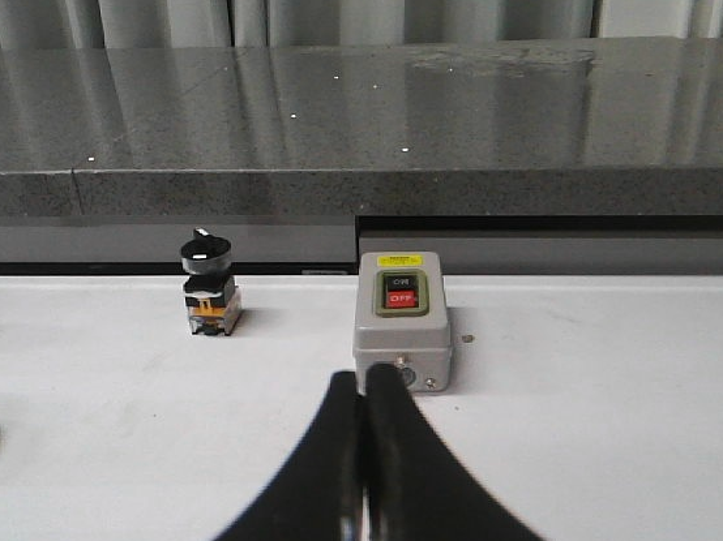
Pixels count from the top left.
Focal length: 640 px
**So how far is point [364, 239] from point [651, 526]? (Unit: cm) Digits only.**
29.3

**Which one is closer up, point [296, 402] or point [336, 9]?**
point [296, 402]

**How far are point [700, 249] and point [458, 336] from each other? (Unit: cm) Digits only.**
21.6

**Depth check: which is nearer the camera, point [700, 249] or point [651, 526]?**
point [651, 526]

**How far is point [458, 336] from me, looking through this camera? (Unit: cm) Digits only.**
45.4

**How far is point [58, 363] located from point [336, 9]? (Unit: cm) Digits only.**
80.9

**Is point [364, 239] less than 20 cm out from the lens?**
no

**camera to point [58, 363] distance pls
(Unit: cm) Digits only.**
44.3

